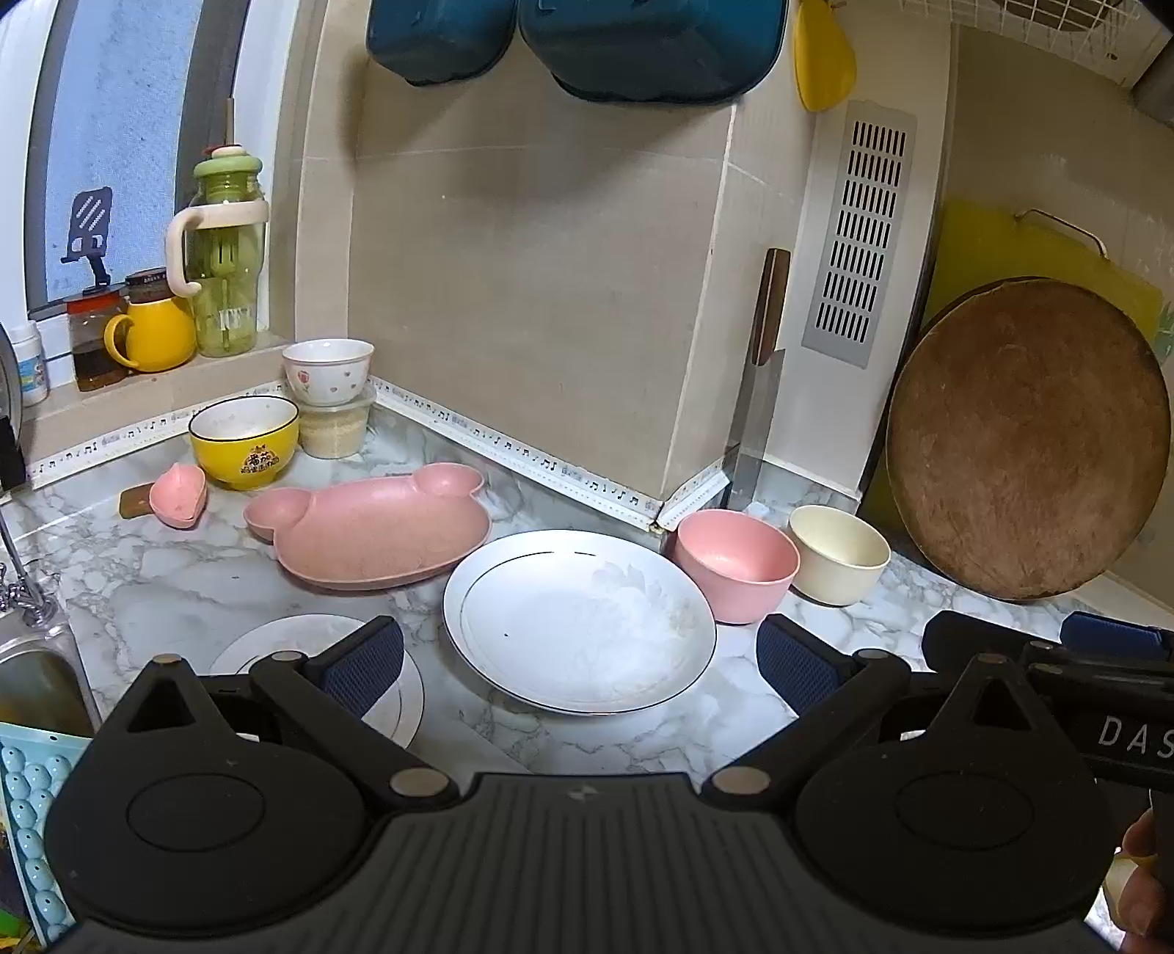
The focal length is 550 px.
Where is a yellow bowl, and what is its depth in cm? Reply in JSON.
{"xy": [238, 452], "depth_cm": 47.1}
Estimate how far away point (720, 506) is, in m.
0.592
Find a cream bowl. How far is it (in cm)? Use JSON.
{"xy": [829, 534], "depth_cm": 54.7}
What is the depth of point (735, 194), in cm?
36.7
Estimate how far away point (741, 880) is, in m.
0.043
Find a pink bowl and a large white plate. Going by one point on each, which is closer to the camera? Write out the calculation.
Pink bowl: pixel (727, 548), depth ≈ 51.3 cm
Large white plate: pixel (580, 624), depth ≈ 42.9 cm
Compare the depths: 42.9 < 51.3
Answer: large white plate
